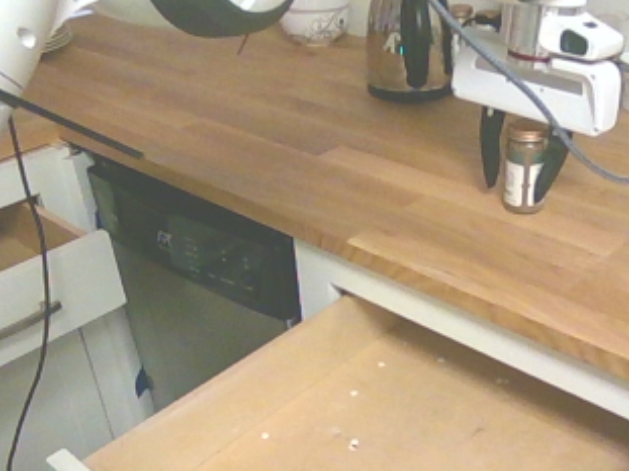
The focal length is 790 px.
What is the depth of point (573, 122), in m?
0.840
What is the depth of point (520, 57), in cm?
84.1
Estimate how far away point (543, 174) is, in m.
0.893
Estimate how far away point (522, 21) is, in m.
0.813
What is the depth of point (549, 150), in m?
0.878
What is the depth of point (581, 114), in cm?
83.1
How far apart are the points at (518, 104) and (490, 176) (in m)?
0.103
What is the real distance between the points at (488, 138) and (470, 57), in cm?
9.4
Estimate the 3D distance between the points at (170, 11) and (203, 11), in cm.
2.2
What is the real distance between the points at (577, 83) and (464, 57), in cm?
14.6
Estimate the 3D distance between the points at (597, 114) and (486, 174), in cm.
17.0
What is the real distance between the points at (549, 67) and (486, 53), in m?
0.082
